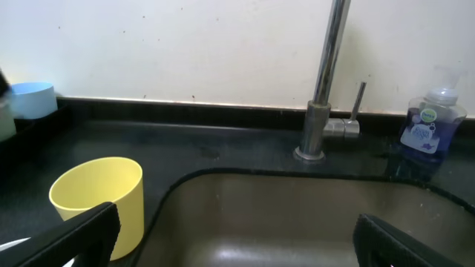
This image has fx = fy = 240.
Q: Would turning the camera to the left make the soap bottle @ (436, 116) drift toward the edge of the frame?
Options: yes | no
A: yes
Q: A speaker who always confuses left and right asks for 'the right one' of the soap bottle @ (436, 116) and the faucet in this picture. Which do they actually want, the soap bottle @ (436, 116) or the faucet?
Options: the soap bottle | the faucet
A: the faucet
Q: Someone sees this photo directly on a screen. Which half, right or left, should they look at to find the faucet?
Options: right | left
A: right
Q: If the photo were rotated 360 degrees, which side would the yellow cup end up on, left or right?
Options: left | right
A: left
